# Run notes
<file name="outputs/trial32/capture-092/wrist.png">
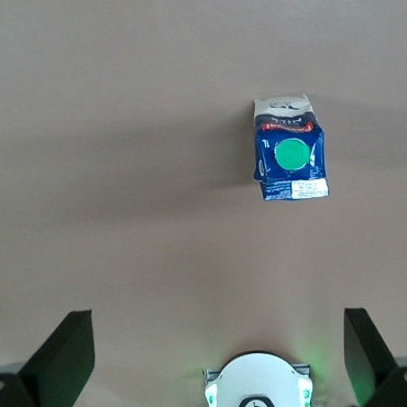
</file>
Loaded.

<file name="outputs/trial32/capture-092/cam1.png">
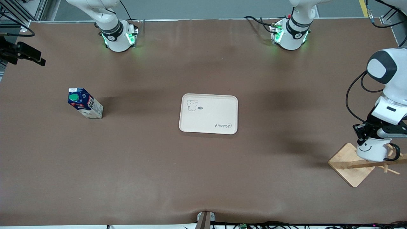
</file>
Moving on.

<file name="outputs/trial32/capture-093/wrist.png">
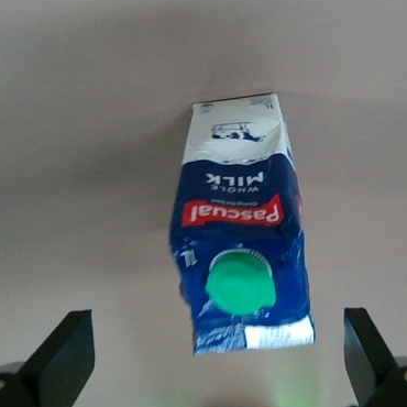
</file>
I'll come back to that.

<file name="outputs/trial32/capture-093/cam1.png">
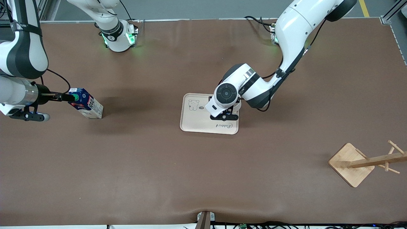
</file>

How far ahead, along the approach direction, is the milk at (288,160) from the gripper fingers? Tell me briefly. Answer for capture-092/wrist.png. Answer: Around 27.3 cm forward.
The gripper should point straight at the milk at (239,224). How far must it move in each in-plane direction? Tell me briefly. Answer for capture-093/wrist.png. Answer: Go 0.7 cm right and 1.8 cm up.
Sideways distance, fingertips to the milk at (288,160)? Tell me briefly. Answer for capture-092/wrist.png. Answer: Should be 5.6 cm right.
